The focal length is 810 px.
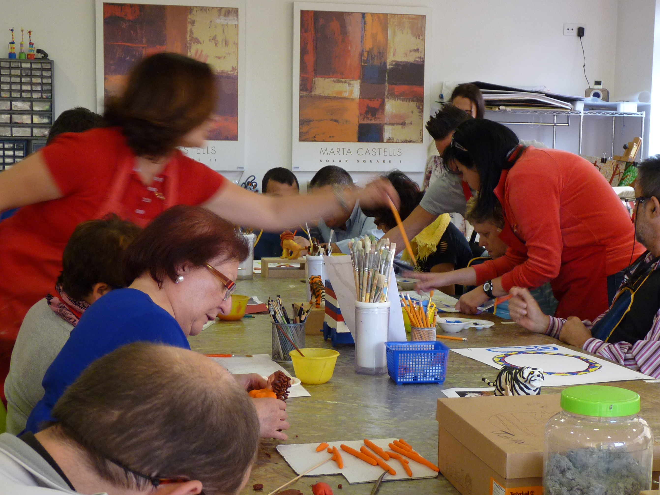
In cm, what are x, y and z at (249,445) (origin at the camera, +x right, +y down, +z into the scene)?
(-8, 21, 85)

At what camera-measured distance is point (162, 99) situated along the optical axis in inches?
83.3

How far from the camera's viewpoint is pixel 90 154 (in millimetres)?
2106

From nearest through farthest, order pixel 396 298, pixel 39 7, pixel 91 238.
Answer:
pixel 91 238 → pixel 396 298 → pixel 39 7

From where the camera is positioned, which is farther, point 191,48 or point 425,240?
point 191,48

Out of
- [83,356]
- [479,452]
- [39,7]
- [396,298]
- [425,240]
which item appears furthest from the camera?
[39,7]

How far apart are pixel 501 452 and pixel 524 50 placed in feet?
18.0

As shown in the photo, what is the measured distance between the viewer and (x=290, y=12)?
5867 mm

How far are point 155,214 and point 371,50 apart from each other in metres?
3.96

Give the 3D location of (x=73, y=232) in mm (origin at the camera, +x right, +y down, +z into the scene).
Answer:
(-566, -32, 1845)

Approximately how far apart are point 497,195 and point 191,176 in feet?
4.04

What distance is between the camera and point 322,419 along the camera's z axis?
1633 millimetres

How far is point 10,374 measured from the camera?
1761mm

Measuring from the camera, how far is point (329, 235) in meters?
4.93

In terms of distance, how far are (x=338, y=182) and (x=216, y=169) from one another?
1.81 meters

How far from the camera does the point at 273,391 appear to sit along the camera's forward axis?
1.64 metres

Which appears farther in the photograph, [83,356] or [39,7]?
[39,7]

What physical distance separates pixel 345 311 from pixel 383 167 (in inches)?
152

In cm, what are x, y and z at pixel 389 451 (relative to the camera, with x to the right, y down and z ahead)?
(11, 36, 142)

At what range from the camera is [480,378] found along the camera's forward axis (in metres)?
1.92

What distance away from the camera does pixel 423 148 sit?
6.05 meters

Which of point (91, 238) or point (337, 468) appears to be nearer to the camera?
point (337, 468)

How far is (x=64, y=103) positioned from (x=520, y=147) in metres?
3.76
